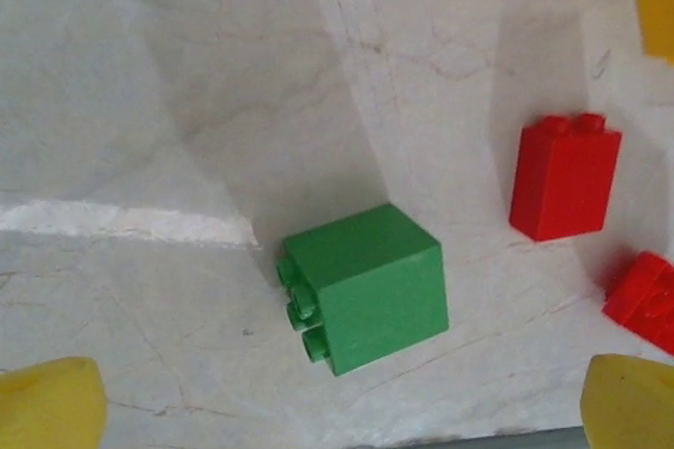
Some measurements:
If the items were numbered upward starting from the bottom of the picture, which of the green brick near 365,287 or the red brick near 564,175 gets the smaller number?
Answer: the green brick
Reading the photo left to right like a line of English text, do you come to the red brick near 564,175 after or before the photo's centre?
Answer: after
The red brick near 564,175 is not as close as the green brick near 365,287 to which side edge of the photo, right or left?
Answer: left
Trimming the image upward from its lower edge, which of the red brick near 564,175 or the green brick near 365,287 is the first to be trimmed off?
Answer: the green brick
